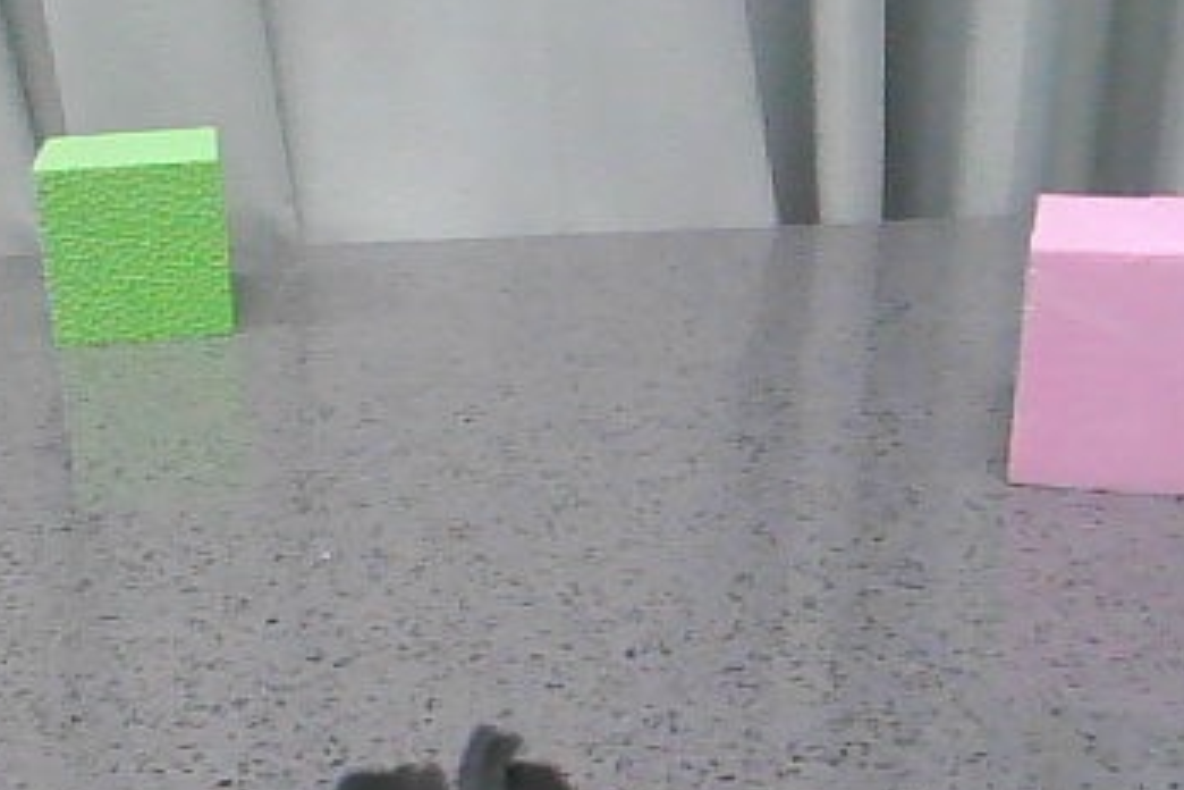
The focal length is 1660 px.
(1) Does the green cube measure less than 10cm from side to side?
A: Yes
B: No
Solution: A
